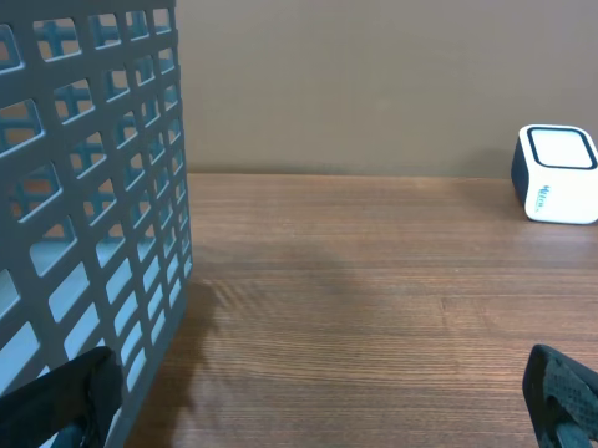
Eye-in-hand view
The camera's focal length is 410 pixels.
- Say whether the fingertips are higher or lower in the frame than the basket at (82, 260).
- Lower
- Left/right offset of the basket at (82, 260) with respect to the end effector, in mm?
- Left: 101 mm
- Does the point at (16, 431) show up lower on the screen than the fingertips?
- Yes
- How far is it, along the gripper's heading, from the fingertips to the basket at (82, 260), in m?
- Approximately 0.074 m
